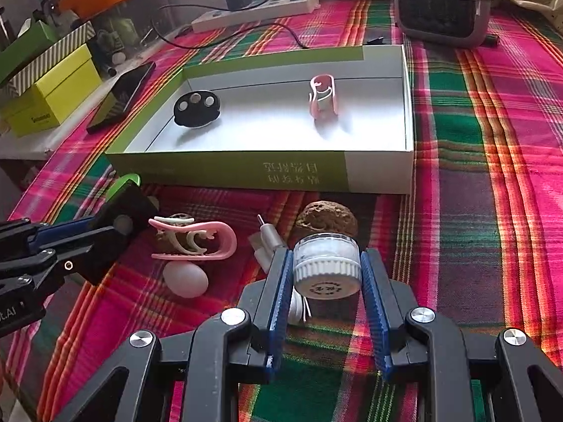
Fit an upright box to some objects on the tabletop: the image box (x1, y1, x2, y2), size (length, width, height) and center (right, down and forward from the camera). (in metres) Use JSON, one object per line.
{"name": "white ball", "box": [163, 261, 208, 298], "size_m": [0.024, 0.014, 0.025], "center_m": [-0.051, 0.041, 0.162]}

